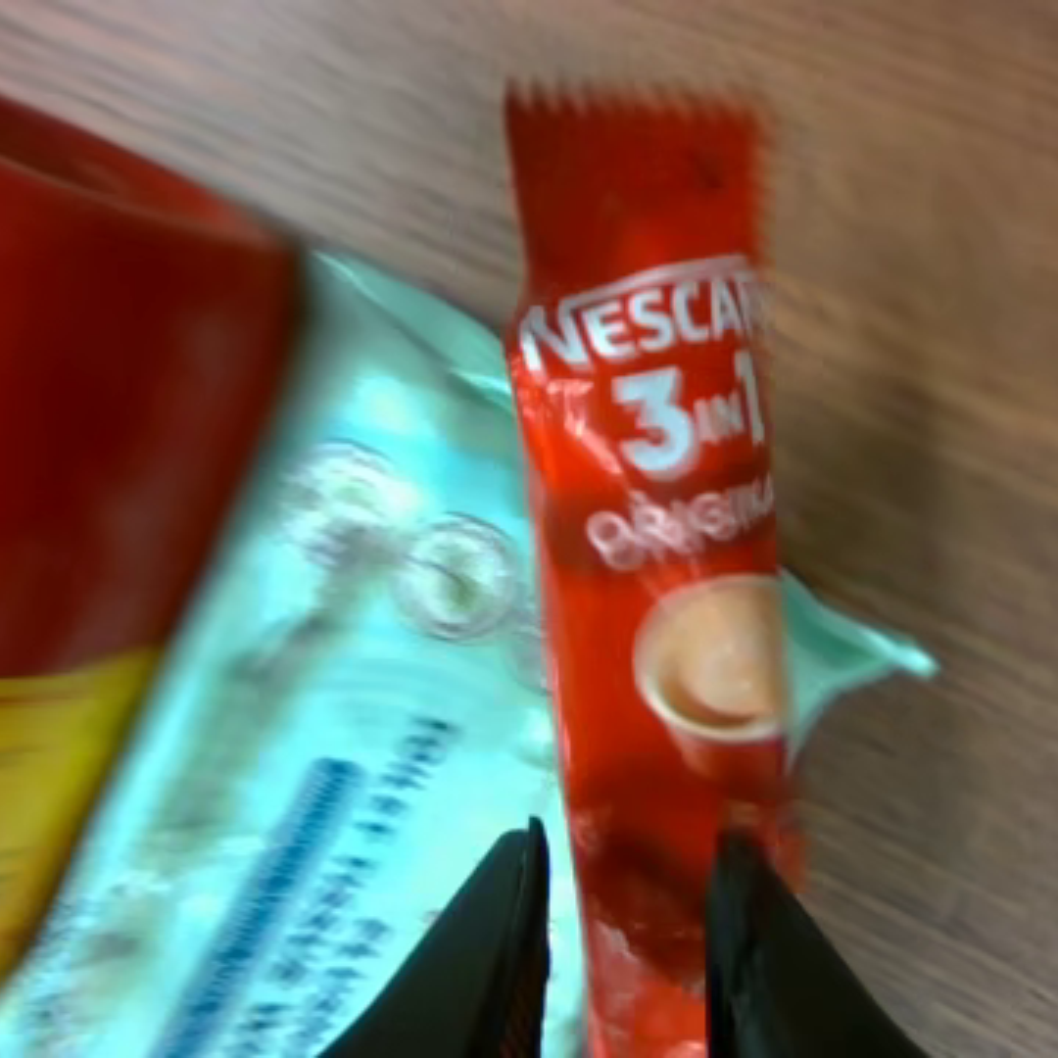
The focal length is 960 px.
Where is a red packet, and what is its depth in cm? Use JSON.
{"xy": [630, 351], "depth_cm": 9.2}
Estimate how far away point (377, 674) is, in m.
0.107
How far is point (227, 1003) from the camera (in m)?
0.115
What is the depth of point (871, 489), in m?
0.128
